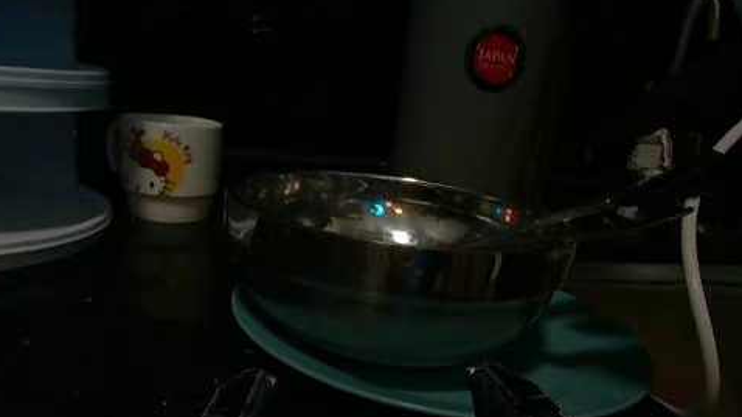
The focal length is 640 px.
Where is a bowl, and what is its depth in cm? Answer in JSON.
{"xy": [384, 268], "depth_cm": 25.4}
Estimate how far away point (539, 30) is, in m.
0.495
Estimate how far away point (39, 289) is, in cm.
36.5
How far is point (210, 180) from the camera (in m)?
0.531
